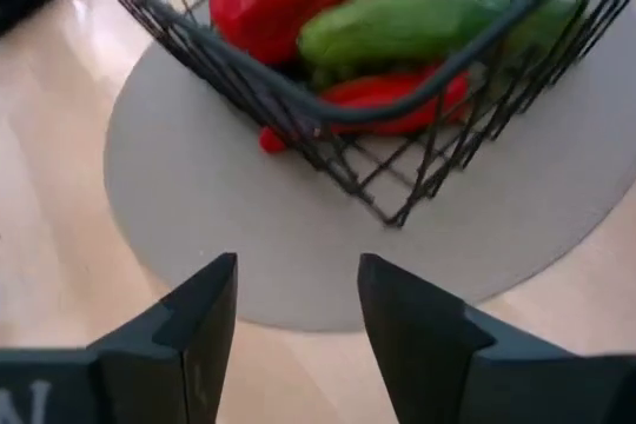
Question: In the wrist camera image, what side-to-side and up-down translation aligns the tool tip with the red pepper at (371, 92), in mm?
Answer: Right: 53 millimetres, then up: 44 millimetres.

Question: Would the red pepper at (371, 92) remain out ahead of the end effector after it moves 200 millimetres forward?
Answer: No.

